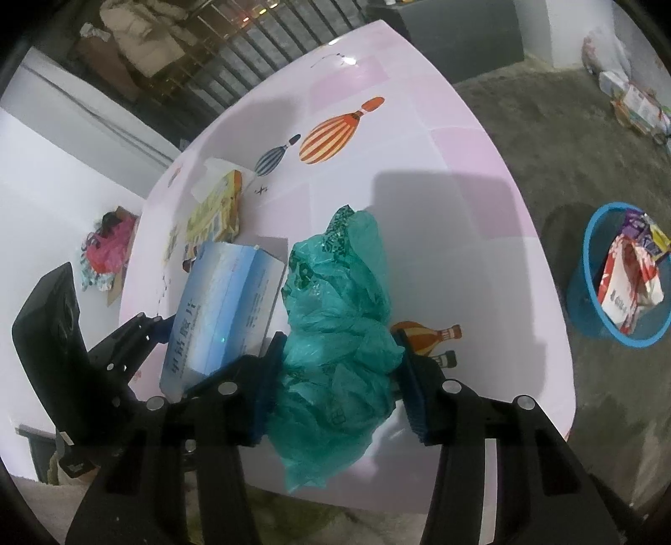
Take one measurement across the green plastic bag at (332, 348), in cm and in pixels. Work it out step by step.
Actual span ≈ 4.6 cm
Endpoints: (285, 344), (403, 356)
Span in the image = √((403 − 285)² + (356 − 344)²) = 119 px
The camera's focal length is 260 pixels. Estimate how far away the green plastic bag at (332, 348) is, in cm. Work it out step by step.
Distance from the camera = focal length × actual span / span in the image = 260 × 4.6 / 119 = 10.1 cm
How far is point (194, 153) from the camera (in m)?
0.36
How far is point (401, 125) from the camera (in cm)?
15.7
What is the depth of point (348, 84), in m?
0.21
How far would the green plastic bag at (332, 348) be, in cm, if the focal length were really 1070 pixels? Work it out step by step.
Distance from the camera = focal length × actual span / span in the image = 1070 × 4.6 / 119 = 41.4 cm
